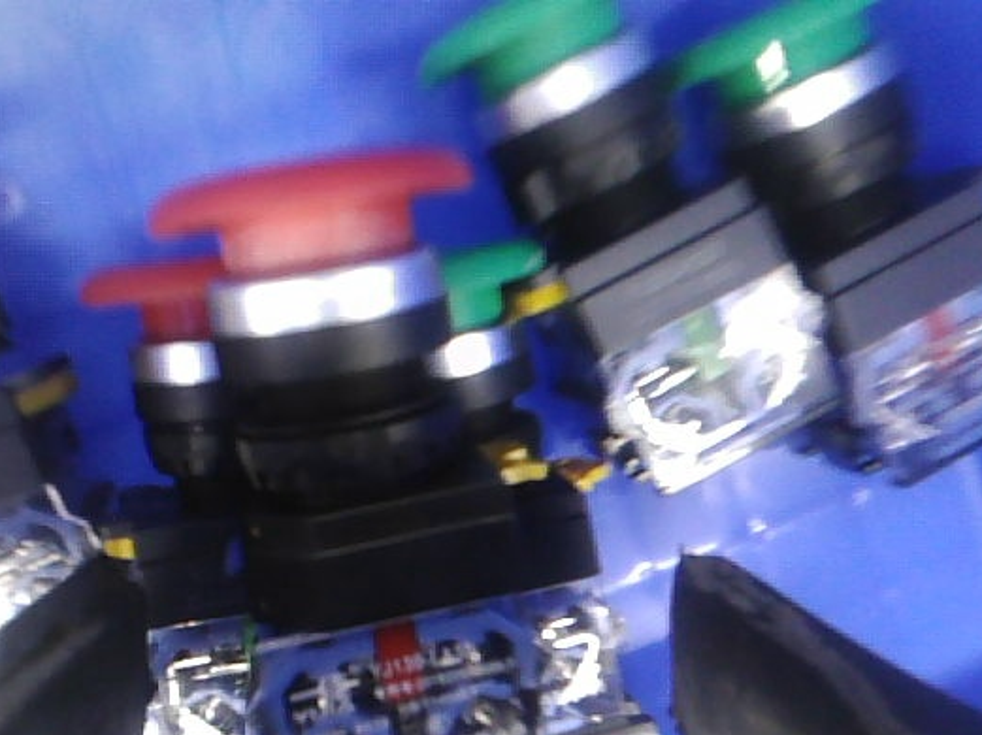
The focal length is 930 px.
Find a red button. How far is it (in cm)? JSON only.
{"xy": [293, 217], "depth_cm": 10.3}
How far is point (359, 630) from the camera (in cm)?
11.0
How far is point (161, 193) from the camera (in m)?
0.148
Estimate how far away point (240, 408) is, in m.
0.113
